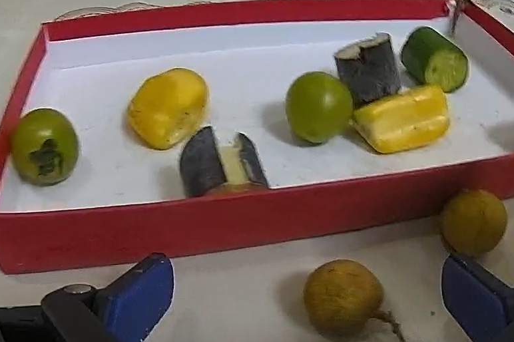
Q: What's the minimum gripper opening that fits around the round brownish-yellow fruit at <344, 295>? Roughly is fine.
A: I'd put it at 3 centimeters.
Q: Of the red shallow cardboard tray and the round brownish-yellow fruit at <344, 295>, which lies nearer to the camera?
A: Looks like the round brownish-yellow fruit.
